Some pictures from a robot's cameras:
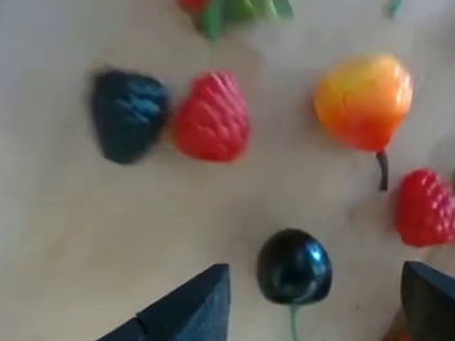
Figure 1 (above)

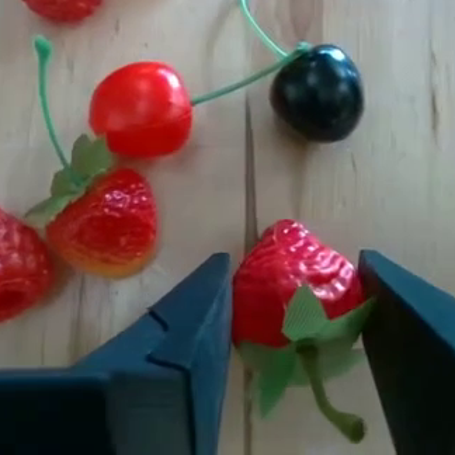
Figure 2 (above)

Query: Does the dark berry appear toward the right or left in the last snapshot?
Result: right
